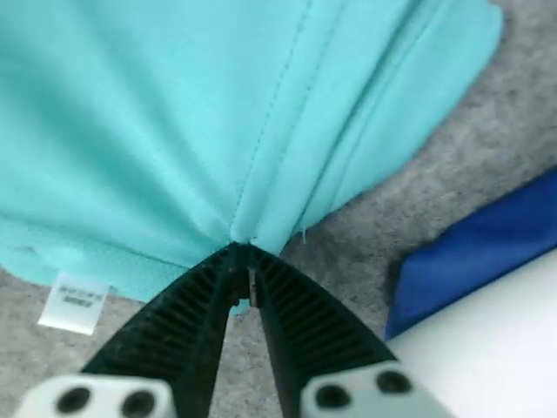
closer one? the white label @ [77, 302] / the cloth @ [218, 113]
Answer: The cloth.
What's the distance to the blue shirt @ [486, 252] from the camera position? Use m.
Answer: 0.113 metres.
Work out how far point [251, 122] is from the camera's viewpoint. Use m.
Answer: 0.118 metres.
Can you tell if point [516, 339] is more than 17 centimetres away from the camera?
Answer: Nope.
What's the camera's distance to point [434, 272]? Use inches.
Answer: 4.7 inches.
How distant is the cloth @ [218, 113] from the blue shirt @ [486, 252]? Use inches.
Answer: 3.4 inches.
